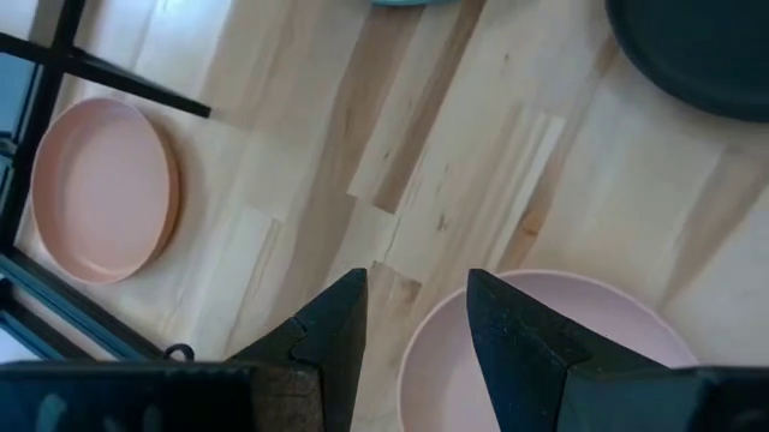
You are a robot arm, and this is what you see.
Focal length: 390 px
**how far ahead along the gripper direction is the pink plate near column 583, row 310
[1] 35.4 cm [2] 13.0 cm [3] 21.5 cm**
2

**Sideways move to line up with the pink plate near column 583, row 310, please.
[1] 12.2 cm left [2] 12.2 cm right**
2

